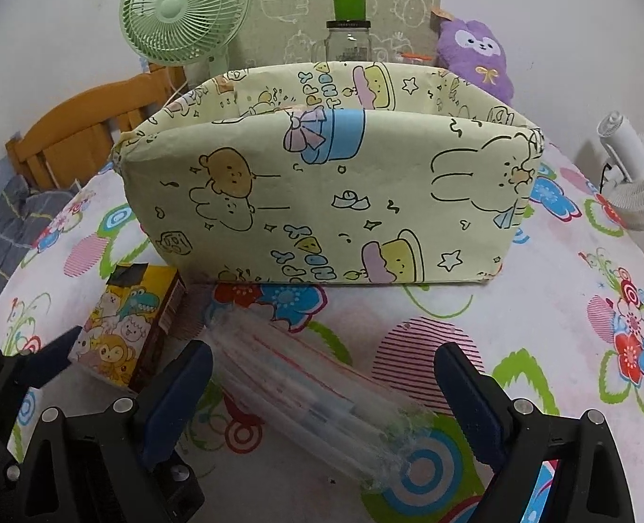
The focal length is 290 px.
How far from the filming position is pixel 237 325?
152 mm

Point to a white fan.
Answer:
(643, 177)

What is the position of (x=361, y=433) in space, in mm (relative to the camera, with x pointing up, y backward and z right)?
(-74, -110, 17)

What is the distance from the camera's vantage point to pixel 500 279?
16.0 centimetres

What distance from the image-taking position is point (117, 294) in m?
0.138

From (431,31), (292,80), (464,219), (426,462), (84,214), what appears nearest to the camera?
(426,462)

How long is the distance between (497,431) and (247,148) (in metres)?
0.122

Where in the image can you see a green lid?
[350, 8]

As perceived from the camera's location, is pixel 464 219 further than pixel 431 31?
No

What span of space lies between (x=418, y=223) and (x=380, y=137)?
1.81 inches

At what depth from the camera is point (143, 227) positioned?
0.135 metres

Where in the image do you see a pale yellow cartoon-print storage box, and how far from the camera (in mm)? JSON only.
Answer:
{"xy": [326, 195], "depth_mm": 116}

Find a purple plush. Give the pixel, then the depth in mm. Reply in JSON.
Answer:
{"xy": [474, 53], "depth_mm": 353}

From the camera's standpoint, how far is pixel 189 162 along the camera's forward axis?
0.102 m

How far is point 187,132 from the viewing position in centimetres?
9.6

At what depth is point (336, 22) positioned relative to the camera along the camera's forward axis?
1.106 feet

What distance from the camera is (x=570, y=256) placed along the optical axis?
0.553 feet

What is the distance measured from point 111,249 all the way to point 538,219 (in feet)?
1.219

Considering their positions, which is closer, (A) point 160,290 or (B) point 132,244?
(A) point 160,290

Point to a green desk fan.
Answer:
(183, 11)

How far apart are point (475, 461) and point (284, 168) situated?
148 mm

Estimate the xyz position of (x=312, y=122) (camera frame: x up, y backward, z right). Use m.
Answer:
(0.048, -0.093, -0.003)
